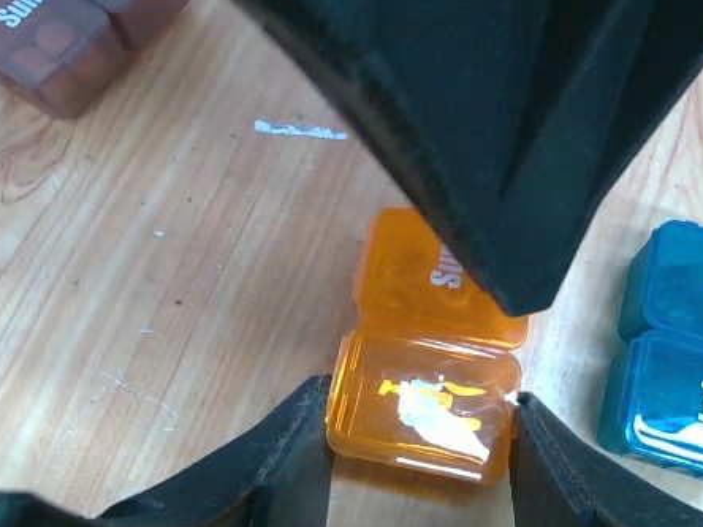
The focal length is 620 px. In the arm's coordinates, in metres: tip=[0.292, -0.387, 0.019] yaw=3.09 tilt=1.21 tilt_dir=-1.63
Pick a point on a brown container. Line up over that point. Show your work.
Brown container: pixel (30, 32)
Going straight down, the gripper lands at: (426, 399)
Error right in the picture ≈ -0.101 m
Error up in the picture ≈ 0.083 m
Picture right, in the arm's axes = (cos(yaw), sin(yaw)) = (cos(3.09), sin(3.09)) = (-0.999, 0.052)
Picture up, in the arm's axes = (-sin(yaw), cos(yaw)) = (-0.052, -0.999)
Move = error right * picture right + error up * picture up = -0.101 * (-0.999, 0.052) + 0.083 * (-0.052, -0.999) = (0.097, -0.088) m
Target = tip + move = (0.292, -0.387) + (0.097, -0.088) = (0.389, -0.475) m
Distance to move = sqrt(0.097^2 + (-0.088)^2) = 0.131 m
Lined up before the move (within 0.02 m)? 0.131 >= 0.02, so no
